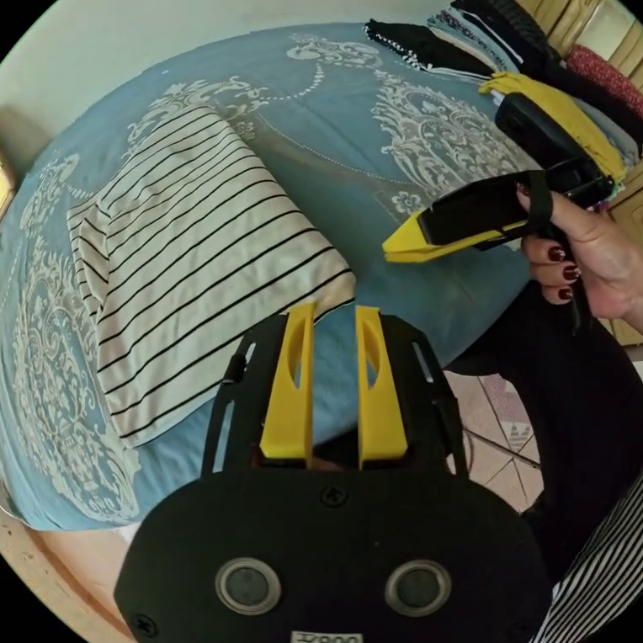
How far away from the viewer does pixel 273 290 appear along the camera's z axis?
247 mm

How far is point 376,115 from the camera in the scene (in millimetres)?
350

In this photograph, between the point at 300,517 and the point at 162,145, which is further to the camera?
the point at 162,145

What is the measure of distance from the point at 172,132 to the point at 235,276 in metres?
0.373

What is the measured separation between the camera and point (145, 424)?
23.1 cm

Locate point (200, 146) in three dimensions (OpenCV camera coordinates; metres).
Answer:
(-0.210, -0.295, 0.305)

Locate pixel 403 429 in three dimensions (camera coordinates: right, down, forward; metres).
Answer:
(0.025, 0.034, 0.067)

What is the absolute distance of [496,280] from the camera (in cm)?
29.2

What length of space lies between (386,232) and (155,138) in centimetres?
48.1

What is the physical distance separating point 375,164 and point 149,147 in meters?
0.422

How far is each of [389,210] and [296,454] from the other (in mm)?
326

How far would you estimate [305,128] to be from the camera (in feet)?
1.063

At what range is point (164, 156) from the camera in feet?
0.965

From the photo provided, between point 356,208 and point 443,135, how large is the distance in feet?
1.025

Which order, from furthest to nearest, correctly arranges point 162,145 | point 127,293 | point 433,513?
point 162,145, point 127,293, point 433,513

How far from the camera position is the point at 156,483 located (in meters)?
0.232

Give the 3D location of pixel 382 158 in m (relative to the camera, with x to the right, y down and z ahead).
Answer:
(0.097, -0.266, 0.324)

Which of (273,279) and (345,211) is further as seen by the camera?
(345,211)

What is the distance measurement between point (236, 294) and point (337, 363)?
0.450 ft

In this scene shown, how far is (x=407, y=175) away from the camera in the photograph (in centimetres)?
32.1

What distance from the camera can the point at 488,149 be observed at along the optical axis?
0.358 meters

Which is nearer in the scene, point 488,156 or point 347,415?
point 347,415

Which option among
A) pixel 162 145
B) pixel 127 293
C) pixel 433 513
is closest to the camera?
pixel 433 513
